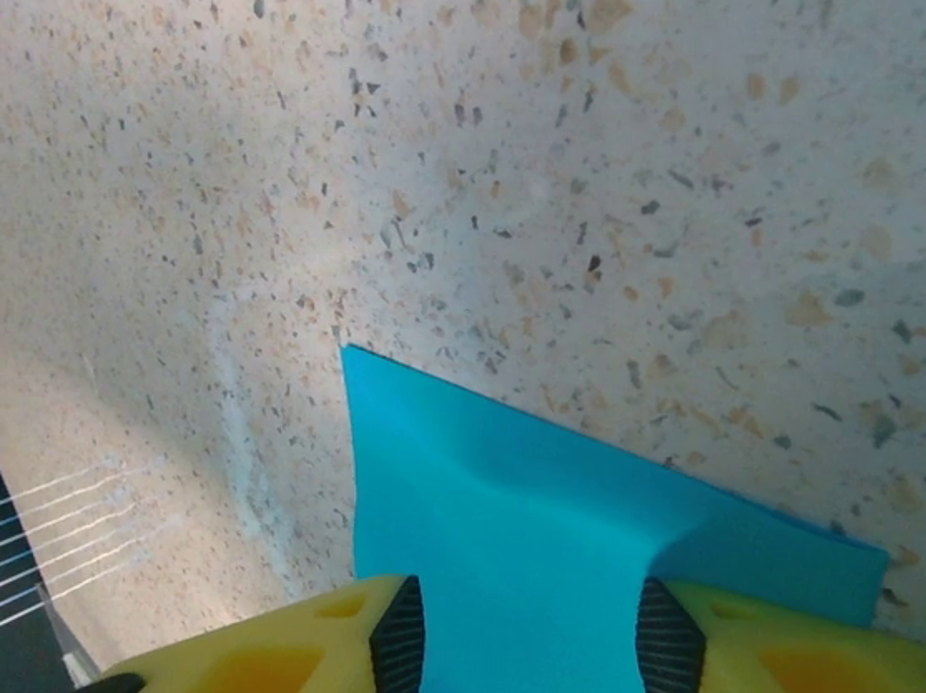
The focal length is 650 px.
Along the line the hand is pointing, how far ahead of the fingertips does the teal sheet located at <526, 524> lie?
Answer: approx. 13 mm
